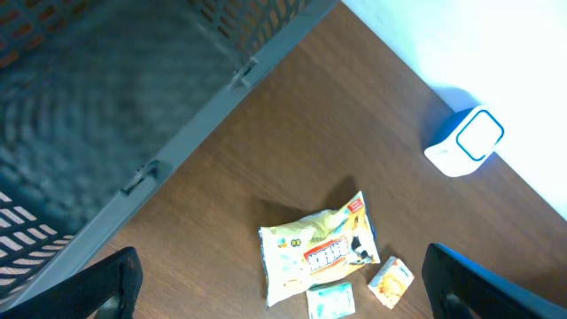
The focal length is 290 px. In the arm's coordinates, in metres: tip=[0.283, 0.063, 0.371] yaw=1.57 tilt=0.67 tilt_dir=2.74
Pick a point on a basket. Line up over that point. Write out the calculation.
Basket: at (128, 72)
Spot straight below the gripper: (211, 216)
Gap right in the image ≈ -0.133 m
Gap up in the image ≈ 0.213 m
Image right, in the arm's axes = (cos(yaw), sin(yaw)) = (cos(1.57), sin(1.57)) = (0.001, 1.000)
Image up, in the arm's axes = (-sin(yaw), cos(yaw)) = (-1.000, 0.001)
Move = gap right · image right + gap up · image up = -0.133 · (0.001, 1.000) + 0.213 · (-1.000, 0.001) = (-0.213, -0.133) m
Target = tip + move = (0.283, 0.063) + (-0.213, -0.133) = (0.070, -0.070) m
Length of the move = √((-0.213)² + (-0.133)²) = 0.251 m
Lined up before moving (within 0.02 m)? 0.251 ≥ 0.02, so no
